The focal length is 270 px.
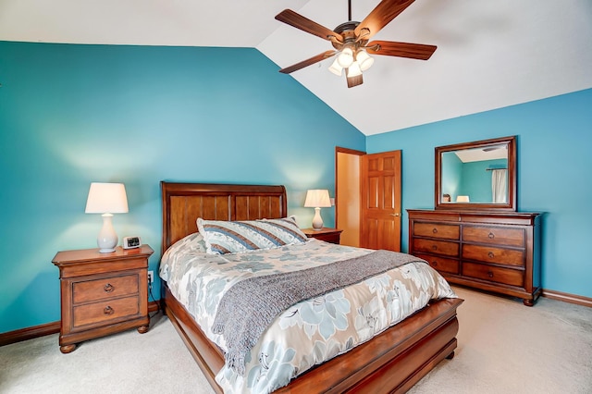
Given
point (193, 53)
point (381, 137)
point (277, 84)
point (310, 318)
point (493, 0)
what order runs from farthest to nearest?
point (381, 137), point (277, 84), point (193, 53), point (493, 0), point (310, 318)

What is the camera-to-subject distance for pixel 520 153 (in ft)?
11.4

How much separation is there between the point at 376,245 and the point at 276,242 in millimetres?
2784

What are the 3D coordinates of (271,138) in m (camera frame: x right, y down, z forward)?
(-0.34, -0.81, 3.75)

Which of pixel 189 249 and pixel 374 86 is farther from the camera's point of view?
pixel 374 86

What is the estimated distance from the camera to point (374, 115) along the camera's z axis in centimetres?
449

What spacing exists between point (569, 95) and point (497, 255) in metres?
2.02

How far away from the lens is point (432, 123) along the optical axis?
4.28 metres

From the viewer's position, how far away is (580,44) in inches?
102

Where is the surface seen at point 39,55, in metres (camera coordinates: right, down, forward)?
(-2.22, -1.22, 2.34)

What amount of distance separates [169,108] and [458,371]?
349cm

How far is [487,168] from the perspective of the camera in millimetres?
3727

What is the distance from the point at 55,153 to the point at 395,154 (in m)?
4.48

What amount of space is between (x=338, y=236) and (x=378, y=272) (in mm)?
2197

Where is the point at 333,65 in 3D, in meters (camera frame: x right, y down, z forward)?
(0.32, -1.11, 2.29)

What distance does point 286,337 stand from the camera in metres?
1.20

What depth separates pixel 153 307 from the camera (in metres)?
2.83

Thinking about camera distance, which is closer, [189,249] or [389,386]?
[389,386]

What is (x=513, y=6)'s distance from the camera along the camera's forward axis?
2.37m

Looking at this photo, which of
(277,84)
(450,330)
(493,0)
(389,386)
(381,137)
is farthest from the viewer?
(381,137)

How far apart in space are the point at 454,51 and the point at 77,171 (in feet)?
13.2

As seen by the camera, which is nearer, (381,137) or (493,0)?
(493,0)

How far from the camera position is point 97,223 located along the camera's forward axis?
2584 millimetres
